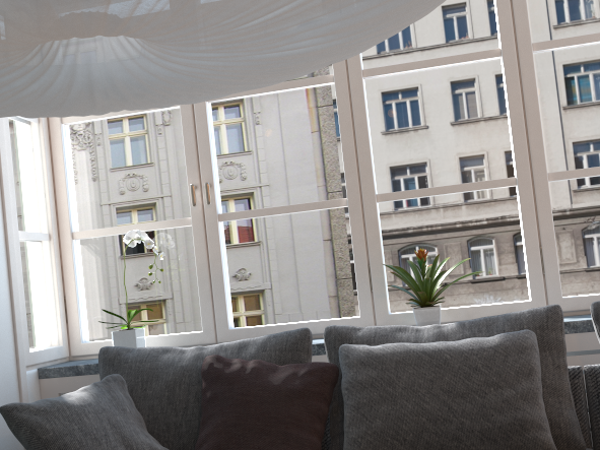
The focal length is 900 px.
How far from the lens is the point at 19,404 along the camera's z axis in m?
2.92

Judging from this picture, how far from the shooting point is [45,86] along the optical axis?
165 centimetres

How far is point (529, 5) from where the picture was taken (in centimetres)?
5632

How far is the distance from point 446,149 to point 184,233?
61.7 ft

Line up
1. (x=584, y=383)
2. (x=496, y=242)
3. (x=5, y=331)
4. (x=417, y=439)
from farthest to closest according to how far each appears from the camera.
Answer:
(x=496, y=242)
(x=5, y=331)
(x=584, y=383)
(x=417, y=439)

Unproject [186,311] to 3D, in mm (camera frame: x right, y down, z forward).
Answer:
(-7969, 6045, 62391)

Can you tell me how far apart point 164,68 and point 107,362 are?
1.92 metres

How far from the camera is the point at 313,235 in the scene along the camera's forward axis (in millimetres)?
60428

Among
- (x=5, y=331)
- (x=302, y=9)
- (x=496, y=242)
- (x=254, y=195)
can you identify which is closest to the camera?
(x=302, y=9)

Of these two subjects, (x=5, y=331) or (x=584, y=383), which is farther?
(x=5, y=331)

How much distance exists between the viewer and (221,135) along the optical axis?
204 ft

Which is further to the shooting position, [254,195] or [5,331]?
[254,195]

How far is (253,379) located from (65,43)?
172 cm

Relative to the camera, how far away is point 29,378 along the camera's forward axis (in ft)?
11.8

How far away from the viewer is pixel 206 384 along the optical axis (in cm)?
311

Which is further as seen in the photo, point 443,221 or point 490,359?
point 443,221

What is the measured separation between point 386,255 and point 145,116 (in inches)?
774

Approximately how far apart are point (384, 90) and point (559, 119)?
37.2 feet

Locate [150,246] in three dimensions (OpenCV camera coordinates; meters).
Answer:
(-0.64, 0.09, 3.80)

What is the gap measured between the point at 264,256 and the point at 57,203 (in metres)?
57.4

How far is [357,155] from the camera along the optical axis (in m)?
3.81

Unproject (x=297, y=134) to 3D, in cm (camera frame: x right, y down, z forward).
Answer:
(-16, -609, 6088)

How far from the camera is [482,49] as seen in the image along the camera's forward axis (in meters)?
57.6
